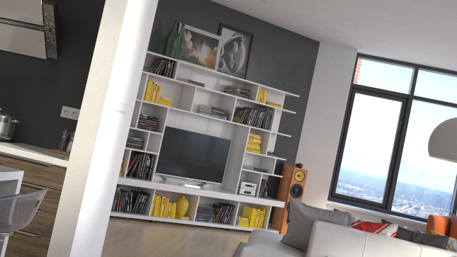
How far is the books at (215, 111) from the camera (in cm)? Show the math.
Endpoints: (198, 108), (228, 115)
True size ≈ 42.8 cm
Size in the image = √((228 − 198)² + (115 − 108)²) = 31 px
Focal length ≈ 630 px
Distance from the camera = focal length × true size ÷ size in the image = 630 × 42.8 ÷ 31 = 869.8 cm
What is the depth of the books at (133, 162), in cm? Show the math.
Endpoints: (138, 152), (130, 176)
True size ≈ 32.3 cm
Size in the image = √((138 − 130)² + (176 − 152)²) = 25 px
Distance from the camera = focal length × true size ÷ size in the image = 630 × 32.3 ÷ 25 = 814.0 cm
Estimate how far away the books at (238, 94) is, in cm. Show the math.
Endpoints: (225, 91), (249, 96)
True size ≈ 34.2 cm
Size in the image = √((249 − 225)² + (96 − 91)²) = 25 px
Distance from the camera = focal length × true size ÷ size in the image = 630 × 34.2 ÷ 25 = 861.8 cm
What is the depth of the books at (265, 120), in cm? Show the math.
Endpoints: (267, 107), (262, 128)
True size ≈ 31.8 cm
Size in the image = √((267 − 262)² + (128 − 107)²) = 22 px
Distance from the camera = focal length × true size ÷ size in the image = 630 × 31.8 ÷ 22 = 910.6 cm
